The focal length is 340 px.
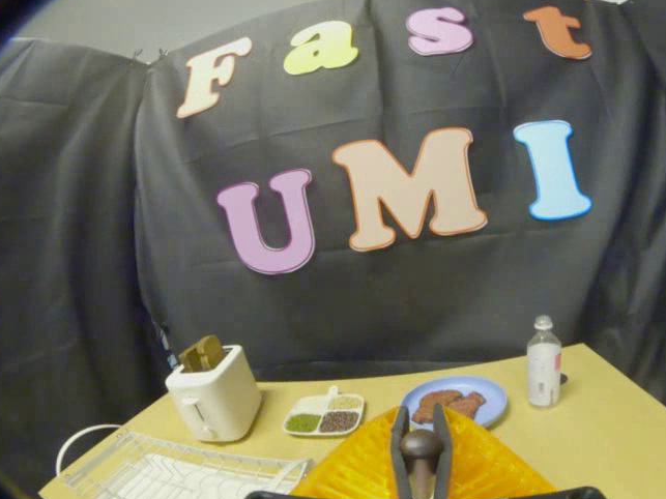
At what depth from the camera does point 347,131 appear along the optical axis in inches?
34.53

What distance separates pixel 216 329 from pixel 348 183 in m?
0.654

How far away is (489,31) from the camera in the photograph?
74.9 cm

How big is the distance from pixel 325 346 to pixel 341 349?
46 mm

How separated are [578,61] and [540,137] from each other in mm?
374

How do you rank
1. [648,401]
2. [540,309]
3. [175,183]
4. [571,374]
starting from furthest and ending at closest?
1. [175,183]
2. [540,309]
3. [571,374]
4. [648,401]

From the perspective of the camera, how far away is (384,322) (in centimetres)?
88.7

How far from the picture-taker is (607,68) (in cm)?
63.9

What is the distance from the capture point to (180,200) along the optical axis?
1.028m

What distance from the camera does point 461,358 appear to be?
32.58 inches

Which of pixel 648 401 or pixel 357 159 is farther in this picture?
pixel 357 159

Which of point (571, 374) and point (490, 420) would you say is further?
point (571, 374)

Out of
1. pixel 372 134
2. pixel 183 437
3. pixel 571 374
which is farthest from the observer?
pixel 372 134

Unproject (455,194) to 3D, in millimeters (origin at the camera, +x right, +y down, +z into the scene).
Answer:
(301, -166, 809)

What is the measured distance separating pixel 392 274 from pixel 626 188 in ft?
2.307

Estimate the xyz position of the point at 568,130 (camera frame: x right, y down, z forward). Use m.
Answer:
(0.603, -0.396, 0.707)

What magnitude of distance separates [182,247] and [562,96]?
49.40 inches

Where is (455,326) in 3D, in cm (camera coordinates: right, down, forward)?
(32.0, 23.6, 83.8)

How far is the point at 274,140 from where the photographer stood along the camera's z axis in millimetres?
932

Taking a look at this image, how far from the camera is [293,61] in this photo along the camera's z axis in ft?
3.001

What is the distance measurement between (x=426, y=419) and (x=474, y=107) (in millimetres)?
870

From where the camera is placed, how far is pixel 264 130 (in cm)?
94.0
